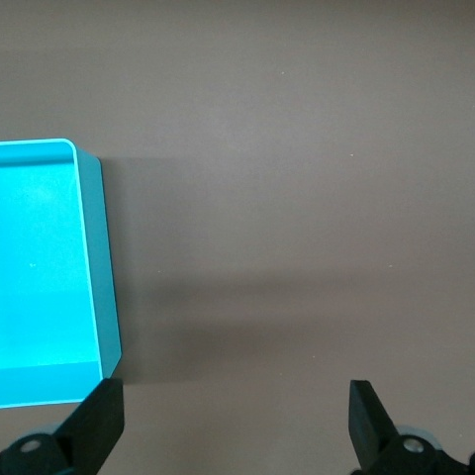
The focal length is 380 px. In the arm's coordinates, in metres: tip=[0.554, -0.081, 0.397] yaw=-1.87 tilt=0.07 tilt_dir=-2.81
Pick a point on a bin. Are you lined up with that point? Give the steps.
Bin: at (101, 267)
Where the gripper would land: (244, 245)
Gap right in the picture ≈ -0.190 m
Gap up in the picture ≈ -0.017 m
Picture right, in the arm's axes = (cos(yaw), sin(yaw)) = (cos(-1.87), sin(-1.87)) = (-0.295, -0.956)
Picture up, in the arm's axes = (-sin(yaw), cos(yaw)) = (0.956, -0.295)
Move = gap right × picture right + gap up × picture up = -0.190 × (-0.295, -0.956) + (-0.017) × (0.956, -0.295) = (0.040, 0.187) m
Goal = tip + move = (0.554, -0.081) + (0.040, 0.187) = (0.594, 0.106) m
Length of the move = √(0.040² + 0.187²) = 0.191 m
Lined up (within 0.02 m)? 0.191 ≥ 0.02, so no
